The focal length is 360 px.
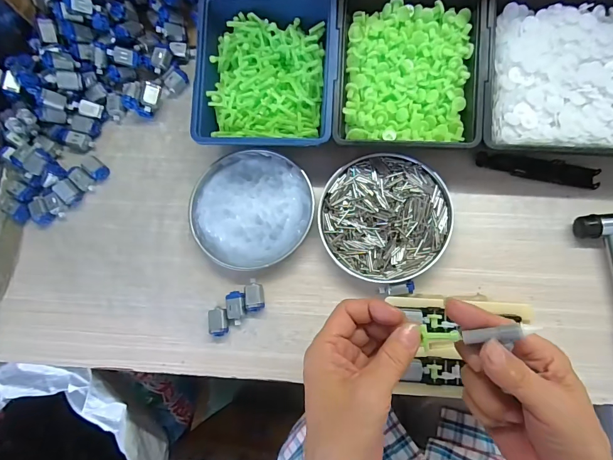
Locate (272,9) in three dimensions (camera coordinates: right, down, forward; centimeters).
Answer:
(-3.4, -23.5, 39.4)

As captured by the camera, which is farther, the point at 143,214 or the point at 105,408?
the point at 105,408

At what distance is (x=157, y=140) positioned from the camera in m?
0.449

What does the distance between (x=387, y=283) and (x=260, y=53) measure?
0.285 m

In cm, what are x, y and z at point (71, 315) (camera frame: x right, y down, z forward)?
(-25.1, 9.4, 40.4)

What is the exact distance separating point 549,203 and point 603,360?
6.42 inches

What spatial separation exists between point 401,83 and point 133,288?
14.10 inches

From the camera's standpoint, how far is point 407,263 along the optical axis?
0.352 m

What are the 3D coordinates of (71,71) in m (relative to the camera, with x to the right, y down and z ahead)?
(-0.266, -0.180, 0.435)

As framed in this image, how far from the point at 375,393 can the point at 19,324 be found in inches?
15.80

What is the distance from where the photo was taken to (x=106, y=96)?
0.460 m

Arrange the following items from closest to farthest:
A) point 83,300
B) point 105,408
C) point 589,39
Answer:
1. point 589,39
2. point 83,300
3. point 105,408

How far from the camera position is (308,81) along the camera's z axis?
392mm

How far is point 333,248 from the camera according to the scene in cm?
36.6

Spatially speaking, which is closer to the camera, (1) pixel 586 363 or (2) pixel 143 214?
(1) pixel 586 363

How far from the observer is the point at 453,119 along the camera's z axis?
35.4cm

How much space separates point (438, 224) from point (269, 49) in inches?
10.42

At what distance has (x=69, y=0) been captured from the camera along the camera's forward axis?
0.423m

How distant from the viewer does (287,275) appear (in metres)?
0.384

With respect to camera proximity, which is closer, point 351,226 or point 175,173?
point 351,226

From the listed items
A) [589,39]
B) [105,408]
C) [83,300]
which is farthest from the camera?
[105,408]

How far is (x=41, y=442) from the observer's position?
71.3 cm

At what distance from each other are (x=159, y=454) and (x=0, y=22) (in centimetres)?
59.4
